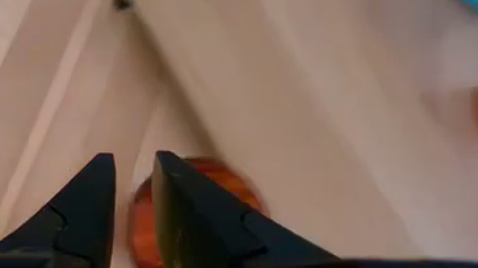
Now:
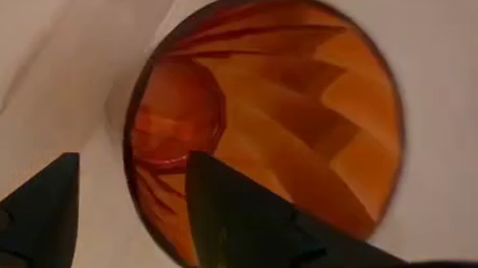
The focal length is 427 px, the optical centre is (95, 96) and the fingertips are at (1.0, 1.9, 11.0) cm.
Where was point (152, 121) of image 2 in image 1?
[143, 238]
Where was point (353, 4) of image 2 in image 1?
[247, 154]
